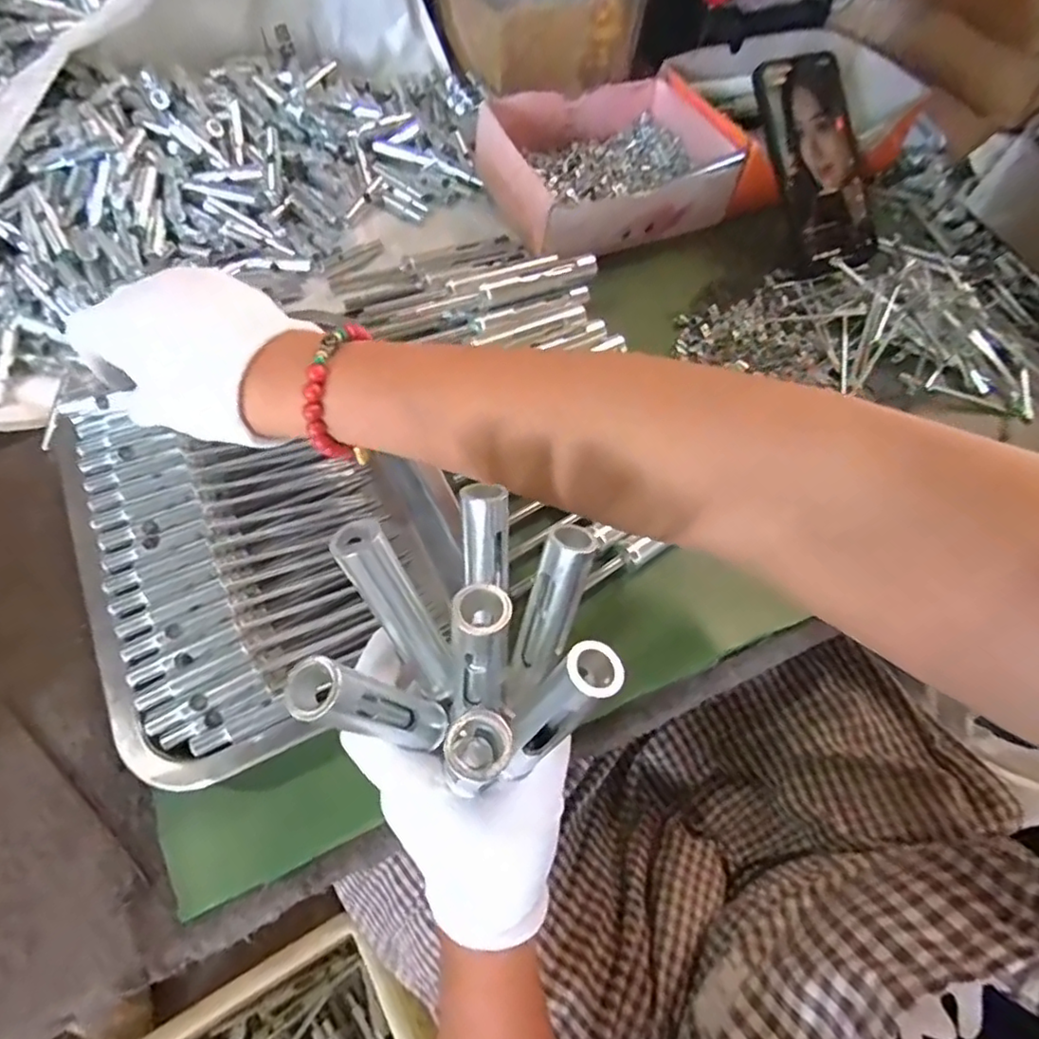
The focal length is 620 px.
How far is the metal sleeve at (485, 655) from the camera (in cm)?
22.0
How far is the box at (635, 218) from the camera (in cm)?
49.7
